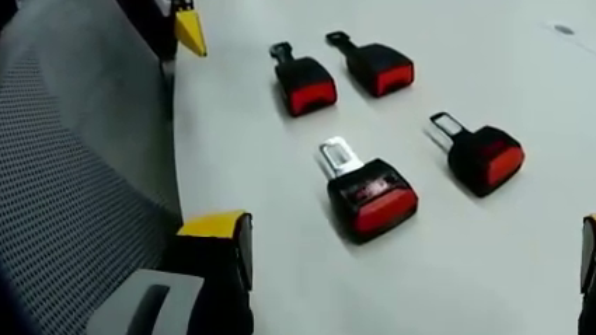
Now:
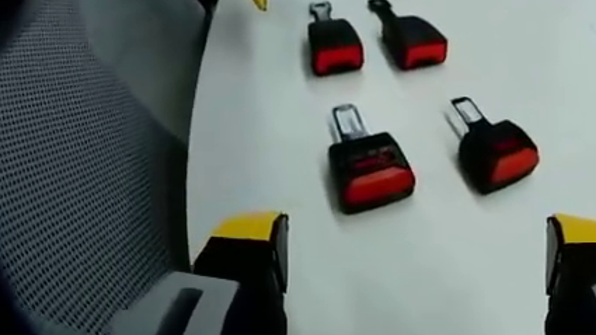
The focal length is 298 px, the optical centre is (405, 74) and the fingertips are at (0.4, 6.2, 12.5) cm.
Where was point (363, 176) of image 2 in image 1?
[367, 204]
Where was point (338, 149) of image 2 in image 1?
[337, 184]
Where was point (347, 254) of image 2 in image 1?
[369, 280]
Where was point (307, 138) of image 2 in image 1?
[301, 178]
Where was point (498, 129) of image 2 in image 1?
[480, 136]
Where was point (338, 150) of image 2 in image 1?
[337, 185]
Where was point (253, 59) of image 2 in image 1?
[226, 110]
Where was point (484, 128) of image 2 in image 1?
[466, 137]
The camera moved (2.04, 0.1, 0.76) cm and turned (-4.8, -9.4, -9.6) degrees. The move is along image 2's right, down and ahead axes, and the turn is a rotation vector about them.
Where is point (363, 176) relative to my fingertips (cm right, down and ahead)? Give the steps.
In image 1: (367, 204)
Lens distortion: small
Without the rotation = (367, 204) rotated by (4.8, 9.4, 9.6) degrees = (398, 170)
Parallax in x = 398 - 363 = 35 px
Pixels from centre = 398 - 405 = -7 px
Depth = (focal length · move right - pixels from centre · move ahead) / parallax = (298 · 2.04 - (-7) · 0.76) / 35 = (607.92 - (-5.32)) / 35 = 613.24 / 35 = 17.5 cm
Right of the camera ≈ -2.6 cm
Down from the camera ≈ 6.3 cm
From the fingertips = (right, down, depth) - fingertips = (-2.6, 6.3, 17.5) - (0.4, 6.2, 12.5) = (-3.0, 0.1, 5.0) cm
Between the fingers? no
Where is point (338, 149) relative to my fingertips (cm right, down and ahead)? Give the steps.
In image 1: (337, 184)
Lens distortion: too large to triangulate
Depth ≈ 19.4 cm
Right of the camera ≈ -4.5 cm
Down from the camera ≈ 5.1 cm
From the fingertips = (right, down, depth) - fingertips = (-4.5, 5.1, 19.4) - (0.4, 6.2, 12.5) = (-4.9, -1.1, 6.9) cm
Between the fingers? no
